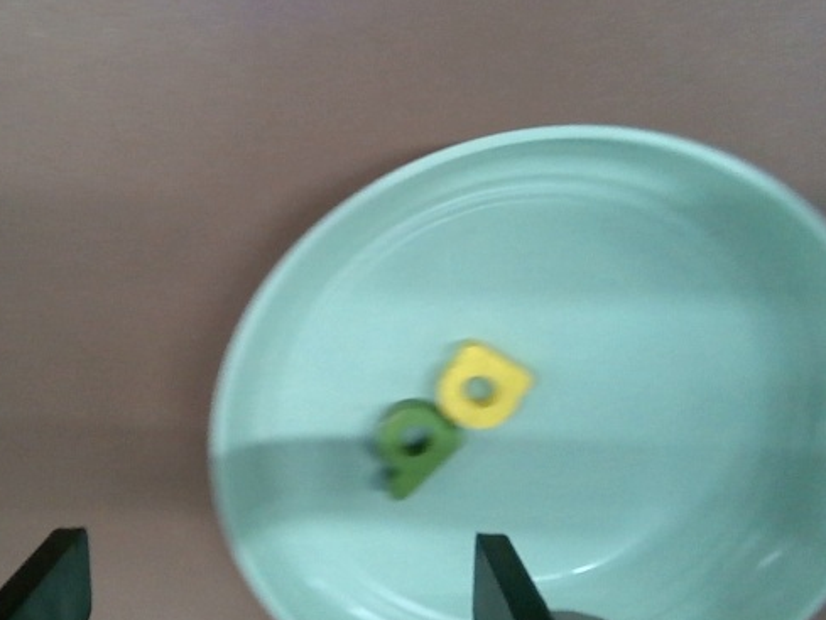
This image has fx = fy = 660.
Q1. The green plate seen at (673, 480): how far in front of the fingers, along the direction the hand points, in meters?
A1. 0.053 meters

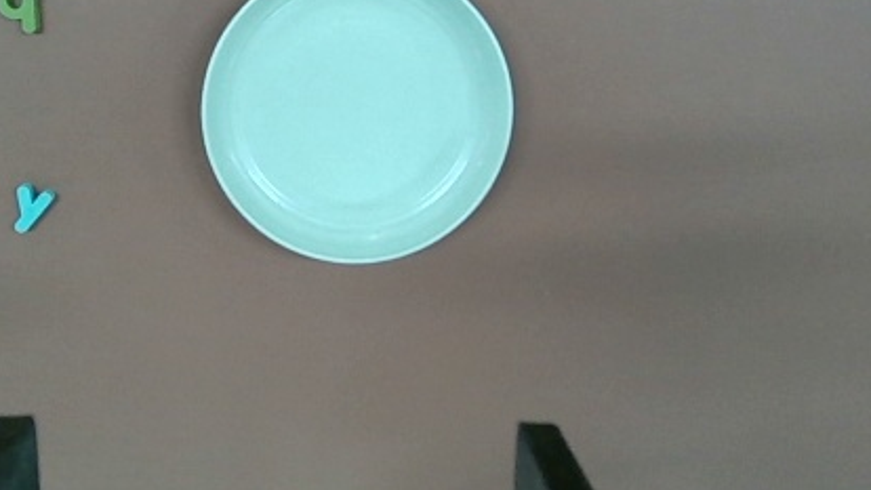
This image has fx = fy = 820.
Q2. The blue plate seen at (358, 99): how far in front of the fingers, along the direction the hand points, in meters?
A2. 0.383 meters

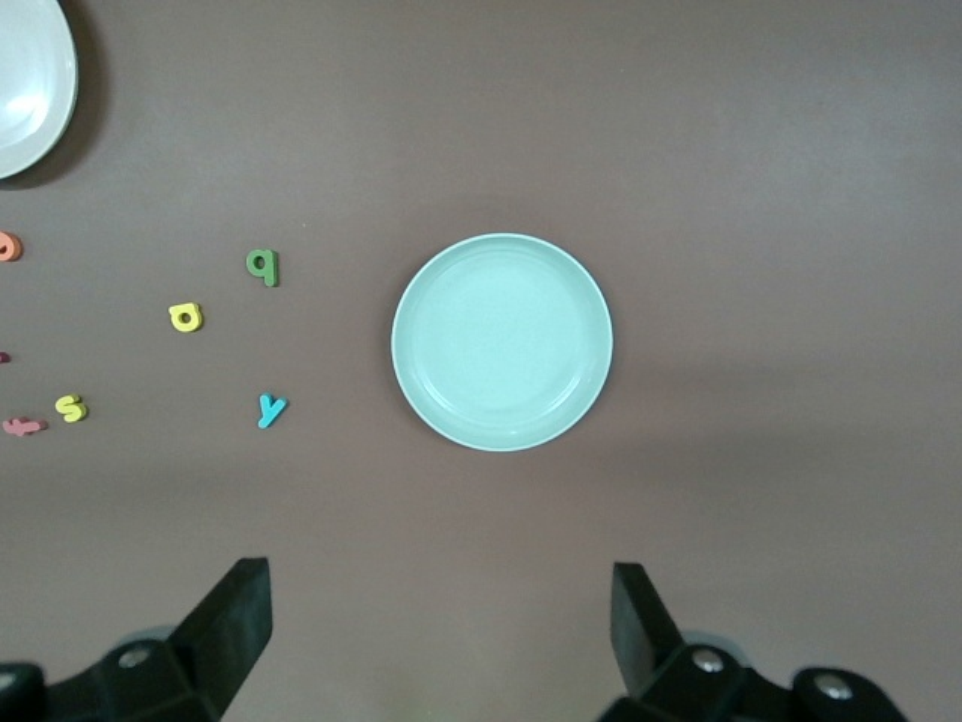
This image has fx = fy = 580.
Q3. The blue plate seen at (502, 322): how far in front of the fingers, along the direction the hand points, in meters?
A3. 0.385 meters

